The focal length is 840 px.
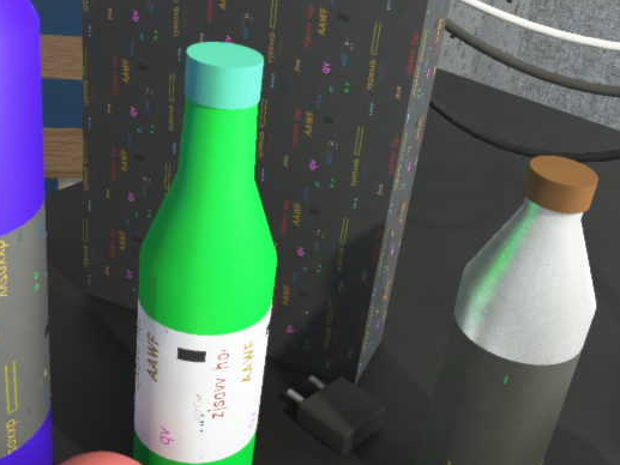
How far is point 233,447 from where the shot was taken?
411mm

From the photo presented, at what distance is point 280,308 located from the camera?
1.716 feet

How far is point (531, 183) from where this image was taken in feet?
1.16

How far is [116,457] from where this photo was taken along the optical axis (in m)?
0.38

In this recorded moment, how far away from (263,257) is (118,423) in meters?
0.17

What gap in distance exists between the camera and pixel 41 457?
0.42m

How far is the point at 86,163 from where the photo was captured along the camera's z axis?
532mm

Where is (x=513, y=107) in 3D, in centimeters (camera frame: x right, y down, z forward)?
(25.1, -15.5, 101.8)

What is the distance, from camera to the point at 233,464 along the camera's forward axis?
418mm

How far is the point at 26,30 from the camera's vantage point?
322 millimetres

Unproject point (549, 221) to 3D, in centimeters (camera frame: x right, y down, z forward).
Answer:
(10.3, -0.5, 35.4)

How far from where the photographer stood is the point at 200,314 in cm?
36.3

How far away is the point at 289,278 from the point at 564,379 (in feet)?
0.61

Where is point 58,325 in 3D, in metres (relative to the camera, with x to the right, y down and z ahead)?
(-0.158, 0.059, 0.549)
